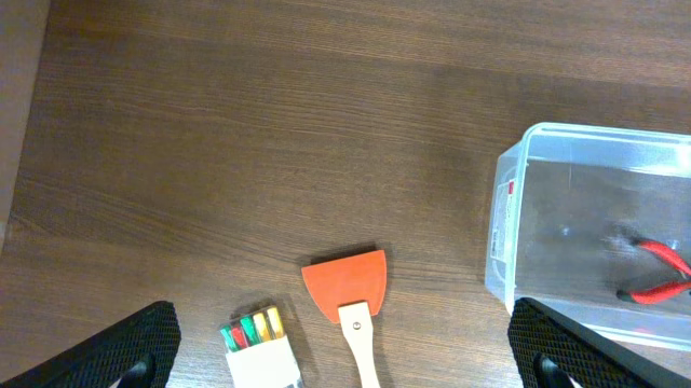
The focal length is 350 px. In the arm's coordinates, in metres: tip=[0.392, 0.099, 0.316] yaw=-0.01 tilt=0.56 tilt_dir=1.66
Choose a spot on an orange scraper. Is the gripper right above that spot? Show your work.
Orange scraper: at (343, 280)
Where the gripper would land: (363, 250)
Error right in the image: about -0.022 m
Error up in the image: about -0.034 m
Image right, in the arm's axes = (cos(yaw), sin(yaw)) = (cos(-0.01), sin(-0.01)) = (1.000, -0.010)
Image up, in the arm's axes = (-sin(yaw), cos(yaw)) = (0.010, 1.000)
Move = error right * image right + error up * image up = -0.022 * (1.000, -0.010) + (-0.034) * (0.010, 1.000) = (-0.022, -0.034) m
Target = tip + move = (0.392, 0.099) + (-0.022, -0.034) = (0.370, 0.065) m
Length of the move = sqrt((-0.022)^2 + (-0.034)^2) = 0.040 m
Lined up (within 0.02 m)? 0.040 >= 0.02, so no
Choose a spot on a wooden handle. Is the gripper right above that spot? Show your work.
Wooden handle: at (356, 319)
Where the gripper would land: (363, 250)
Error right in the image: about -0.007 m
Error up in the image: about -0.077 m
Image right, in the arm's axes = (cos(yaw), sin(yaw)) = (cos(-0.01), sin(-0.01)) = (1.000, -0.010)
Image up, in the arm's axes = (-sin(yaw), cos(yaw)) = (0.010, 1.000)
Move = error right * image right + error up * image up = -0.007 * (1.000, -0.010) + (-0.077) * (0.010, 1.000) = (-0.008, -0.077) m
Target = tip + move = (0.392, 0.099) + (-0.008, -0.077) = (0.384, 0.022) m
Length of the move = sqrt((-0.008)^2 + (-0.077)^2) = 0.077 m
Lined up (within 0.02 m)? 0.077 >= 0.02, so no
